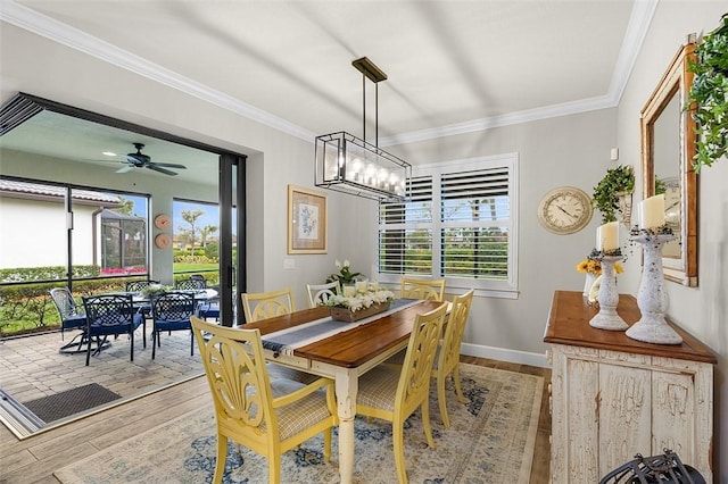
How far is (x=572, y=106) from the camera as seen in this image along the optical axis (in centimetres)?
351

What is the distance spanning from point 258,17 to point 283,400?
88.4 inches

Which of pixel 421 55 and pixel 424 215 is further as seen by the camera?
pixel 424 215

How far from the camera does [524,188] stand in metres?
3.79

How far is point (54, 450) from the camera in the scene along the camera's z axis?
2.26 meters

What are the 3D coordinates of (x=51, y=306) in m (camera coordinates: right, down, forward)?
(-4.82, 0.99, 5.36)

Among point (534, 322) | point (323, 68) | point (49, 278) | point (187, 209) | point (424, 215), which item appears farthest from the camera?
point (187, 209)

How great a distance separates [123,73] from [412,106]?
2494 millimetres

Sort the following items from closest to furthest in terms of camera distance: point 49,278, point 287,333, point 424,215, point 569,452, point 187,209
point 569,452
point 287,333
point 424,215
point 49,278
point 187,209

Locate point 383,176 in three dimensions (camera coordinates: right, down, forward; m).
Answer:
(0.17, -0.56, 3.00)

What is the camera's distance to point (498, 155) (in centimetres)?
394

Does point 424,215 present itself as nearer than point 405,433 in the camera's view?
No

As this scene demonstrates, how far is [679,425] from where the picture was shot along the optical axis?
1223mm

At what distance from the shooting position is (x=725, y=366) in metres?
1.17

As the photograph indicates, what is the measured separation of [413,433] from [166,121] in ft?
10.2

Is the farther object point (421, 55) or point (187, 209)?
point (187, 209)

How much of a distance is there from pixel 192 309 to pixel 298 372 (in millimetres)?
2482

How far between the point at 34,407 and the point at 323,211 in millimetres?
3319

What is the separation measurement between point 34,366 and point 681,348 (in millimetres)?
5568

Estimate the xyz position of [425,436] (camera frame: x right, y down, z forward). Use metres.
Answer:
(0.42, 1.32, 2.35)

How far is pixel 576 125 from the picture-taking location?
139 inches

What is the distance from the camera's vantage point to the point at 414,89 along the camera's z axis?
316 cm

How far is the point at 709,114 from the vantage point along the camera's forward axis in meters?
0.86
